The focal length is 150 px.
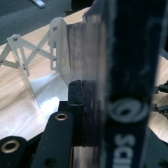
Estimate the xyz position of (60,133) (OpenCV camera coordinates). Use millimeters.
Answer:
(-10, 21, 63)

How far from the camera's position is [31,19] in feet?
4.764

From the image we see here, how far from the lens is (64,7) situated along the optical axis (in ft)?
5.456

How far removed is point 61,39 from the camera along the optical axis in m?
0.320

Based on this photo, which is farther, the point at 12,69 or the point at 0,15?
the point at 0,15

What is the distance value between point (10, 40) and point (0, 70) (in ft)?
0.541

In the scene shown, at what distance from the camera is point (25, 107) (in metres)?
0.348

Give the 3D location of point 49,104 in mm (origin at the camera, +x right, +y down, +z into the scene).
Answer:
(-83, 50, 363)

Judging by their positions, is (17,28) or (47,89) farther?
(17,28)

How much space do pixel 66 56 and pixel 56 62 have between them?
0.035m

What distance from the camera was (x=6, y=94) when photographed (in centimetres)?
35.5

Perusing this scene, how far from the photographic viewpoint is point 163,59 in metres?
0.521

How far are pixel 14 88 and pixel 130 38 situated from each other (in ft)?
1.250

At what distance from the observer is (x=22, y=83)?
37.9cm

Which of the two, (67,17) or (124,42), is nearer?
(124,42)

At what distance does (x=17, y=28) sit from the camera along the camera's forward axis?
1343 millimetres

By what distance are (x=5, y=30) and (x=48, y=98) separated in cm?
122.8

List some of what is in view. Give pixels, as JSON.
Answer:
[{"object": "white folding rack", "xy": [10, 59]}]
